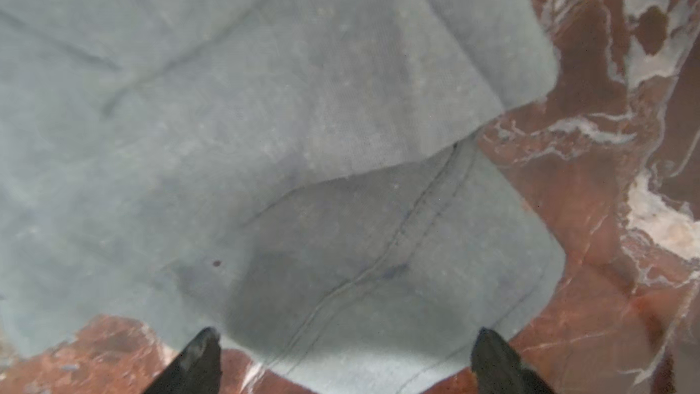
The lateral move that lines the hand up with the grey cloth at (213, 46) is 30 mm left.
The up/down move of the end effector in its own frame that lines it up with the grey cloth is 72 mm up.
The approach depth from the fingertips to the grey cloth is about 23 mm.
